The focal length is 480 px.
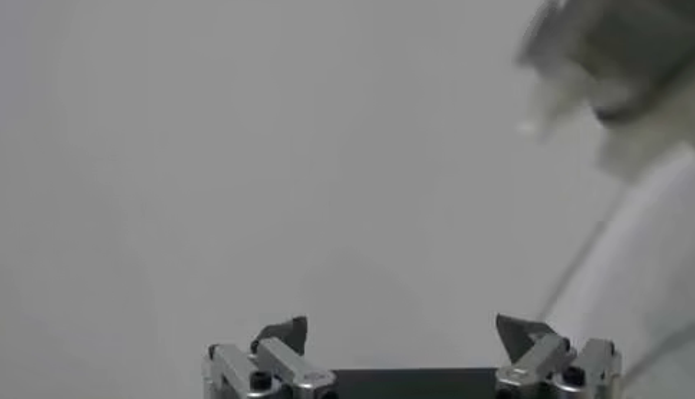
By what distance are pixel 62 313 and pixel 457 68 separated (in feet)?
2.404

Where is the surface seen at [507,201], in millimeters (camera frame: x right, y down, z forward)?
(220, 3, 638)

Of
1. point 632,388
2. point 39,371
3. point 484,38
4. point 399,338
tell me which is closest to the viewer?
point 632,388

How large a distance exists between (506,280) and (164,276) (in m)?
0.519

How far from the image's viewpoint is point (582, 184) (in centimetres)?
61.7

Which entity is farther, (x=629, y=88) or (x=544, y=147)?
(x=544, y=147)

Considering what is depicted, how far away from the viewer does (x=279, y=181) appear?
0.698 metres

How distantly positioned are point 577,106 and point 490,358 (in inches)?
19.22

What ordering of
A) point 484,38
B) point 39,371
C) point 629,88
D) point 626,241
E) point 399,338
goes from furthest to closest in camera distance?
1. point 39,371
2. point 399,338
3. point 484,38
4. point 626,241
5. point 629,88

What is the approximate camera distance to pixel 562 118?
0.910ft

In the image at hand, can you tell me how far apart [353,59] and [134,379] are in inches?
24.51

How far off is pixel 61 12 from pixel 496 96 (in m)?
0.623

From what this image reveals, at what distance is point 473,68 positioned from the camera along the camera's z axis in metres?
0.628

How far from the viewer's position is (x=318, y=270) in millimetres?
704

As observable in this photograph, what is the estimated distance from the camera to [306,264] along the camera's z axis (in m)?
0.706

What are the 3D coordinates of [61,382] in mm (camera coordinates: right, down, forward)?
(-487, 312, 817)

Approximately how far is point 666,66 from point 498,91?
406mm

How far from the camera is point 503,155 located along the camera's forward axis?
633mm

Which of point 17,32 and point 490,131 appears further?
point 17,32

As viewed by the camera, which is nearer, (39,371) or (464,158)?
(464,158)

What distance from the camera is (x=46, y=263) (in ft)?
2.564

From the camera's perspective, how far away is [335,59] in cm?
66.0

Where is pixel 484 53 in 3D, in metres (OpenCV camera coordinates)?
(0.182, -0.192, 0.623)
